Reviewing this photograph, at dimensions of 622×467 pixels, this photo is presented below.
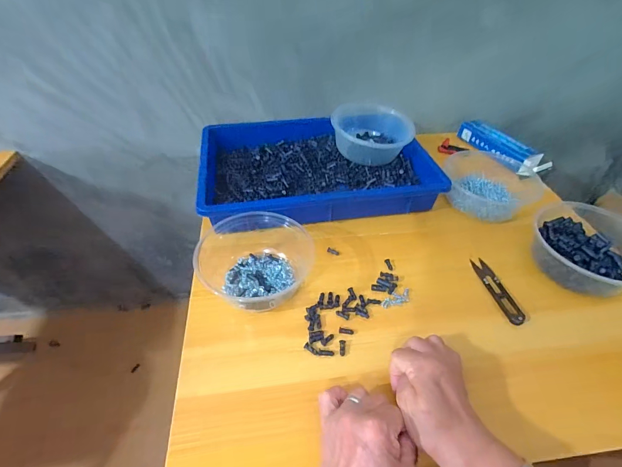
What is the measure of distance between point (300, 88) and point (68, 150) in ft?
1.583

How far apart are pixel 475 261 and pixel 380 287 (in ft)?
0.482

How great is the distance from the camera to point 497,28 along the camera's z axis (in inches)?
25.50

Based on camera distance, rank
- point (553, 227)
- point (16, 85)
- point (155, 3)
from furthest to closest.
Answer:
point (16, 85) > point (155, 3) > point (553, 227)

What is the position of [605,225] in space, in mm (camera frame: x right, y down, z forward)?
(591, -16, 681)

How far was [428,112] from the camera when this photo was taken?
716 mm

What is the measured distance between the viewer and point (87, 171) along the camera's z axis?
0.709 metres

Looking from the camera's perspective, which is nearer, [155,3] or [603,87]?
[155,3]

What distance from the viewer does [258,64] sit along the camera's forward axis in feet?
2.003

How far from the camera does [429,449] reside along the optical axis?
272 millimetres

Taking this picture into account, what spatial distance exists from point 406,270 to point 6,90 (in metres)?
0.750

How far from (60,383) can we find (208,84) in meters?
0.811

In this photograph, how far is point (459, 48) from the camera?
652 mm

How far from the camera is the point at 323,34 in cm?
61.0

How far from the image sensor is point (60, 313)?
0.954m

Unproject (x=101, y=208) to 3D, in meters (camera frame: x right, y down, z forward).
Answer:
(-0.479, -0.057, 0.778)

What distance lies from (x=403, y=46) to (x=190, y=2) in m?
0.377

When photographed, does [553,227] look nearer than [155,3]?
Yes

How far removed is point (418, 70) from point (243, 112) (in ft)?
1.156

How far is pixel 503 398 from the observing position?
34.6 centimetres

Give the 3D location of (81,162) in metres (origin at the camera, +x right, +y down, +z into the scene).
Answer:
(-0.472, -0.147, 0.698)

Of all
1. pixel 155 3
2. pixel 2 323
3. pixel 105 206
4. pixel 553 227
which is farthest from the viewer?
pixel 2 323
